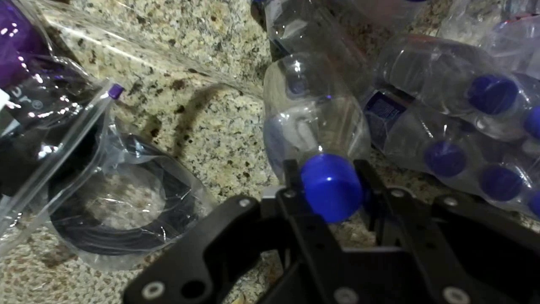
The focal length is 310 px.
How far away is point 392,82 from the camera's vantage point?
348 millimetres

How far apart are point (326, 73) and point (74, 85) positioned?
0.180 metres

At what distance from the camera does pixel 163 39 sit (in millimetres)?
371

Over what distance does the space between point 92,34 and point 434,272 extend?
297mm

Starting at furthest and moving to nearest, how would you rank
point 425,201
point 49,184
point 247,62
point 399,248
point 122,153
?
point 247,62
point 425,201
point 49,184
point 122,153
point 399,248

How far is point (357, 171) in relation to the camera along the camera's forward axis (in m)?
0.162

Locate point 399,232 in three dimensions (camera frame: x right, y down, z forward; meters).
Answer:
(0.042, 0.026, 0.102)

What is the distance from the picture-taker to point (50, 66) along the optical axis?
0.722ft

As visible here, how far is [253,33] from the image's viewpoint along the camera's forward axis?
0.376m

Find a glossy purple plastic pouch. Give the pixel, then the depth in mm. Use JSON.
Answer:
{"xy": [19, 46], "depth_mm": 210}

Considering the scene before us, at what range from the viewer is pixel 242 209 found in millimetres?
115

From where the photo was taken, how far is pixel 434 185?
35.1 cm

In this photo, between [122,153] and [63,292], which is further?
[63,292]

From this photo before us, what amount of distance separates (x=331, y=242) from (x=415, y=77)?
269 mm

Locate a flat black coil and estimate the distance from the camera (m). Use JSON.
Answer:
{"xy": [106, 241], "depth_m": 0.304}

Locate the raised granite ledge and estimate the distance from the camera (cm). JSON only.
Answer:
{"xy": [228, 143], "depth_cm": 30.9}

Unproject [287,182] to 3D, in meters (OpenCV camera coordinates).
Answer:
(0.007, 0.014, 0.144)

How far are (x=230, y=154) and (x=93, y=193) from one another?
0.141 metres

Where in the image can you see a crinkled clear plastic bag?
(122, 198)

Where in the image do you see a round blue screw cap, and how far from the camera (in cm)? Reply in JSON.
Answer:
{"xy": [331, 190], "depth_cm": 14.0}

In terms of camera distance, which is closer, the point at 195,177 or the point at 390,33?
the point at 195,177

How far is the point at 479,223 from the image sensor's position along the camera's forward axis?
0.108m
